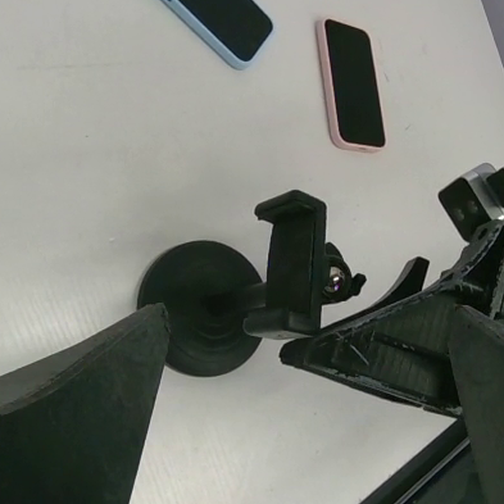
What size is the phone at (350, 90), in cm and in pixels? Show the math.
Physical size ~ 15.1 cm
Edges: (342, 23), (359, 151)
Size in the image = sqrt((359 - 342)**2 + (151 - 23)**2) = 129 px
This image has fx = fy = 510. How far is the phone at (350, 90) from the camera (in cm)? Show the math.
Distance from the camera = focal length * physical size / size in the image = 510 * 15.1 / 129 = 59.7 cm
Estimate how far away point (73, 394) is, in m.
0.091
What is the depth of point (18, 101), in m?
0.359
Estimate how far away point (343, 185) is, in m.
0.538
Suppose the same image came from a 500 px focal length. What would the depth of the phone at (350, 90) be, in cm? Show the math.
Distance from the camera = focal length * physical size / size in the image = 500 * 15.1 / 129 = 58.5 cm
